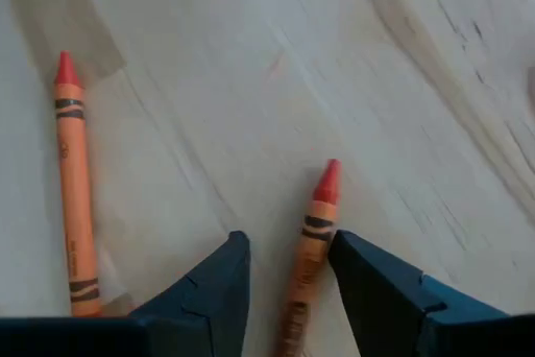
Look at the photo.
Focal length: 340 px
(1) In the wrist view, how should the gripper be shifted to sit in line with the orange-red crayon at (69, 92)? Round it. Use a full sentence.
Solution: For the TCP to aim directly at the orange-red crayon at (69, 92), the required in-plane correction is 8 cm left and 5 cm up.
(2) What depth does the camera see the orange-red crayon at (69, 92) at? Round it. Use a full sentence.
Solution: The distance between the lens and the orange-red crayon at (69, 92) is 11 cm.
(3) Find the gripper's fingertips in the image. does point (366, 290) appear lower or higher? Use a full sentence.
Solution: In the image, point (366, 290) appears lower than the gripper's fingertips.
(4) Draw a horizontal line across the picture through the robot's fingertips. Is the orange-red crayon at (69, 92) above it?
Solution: Yes.
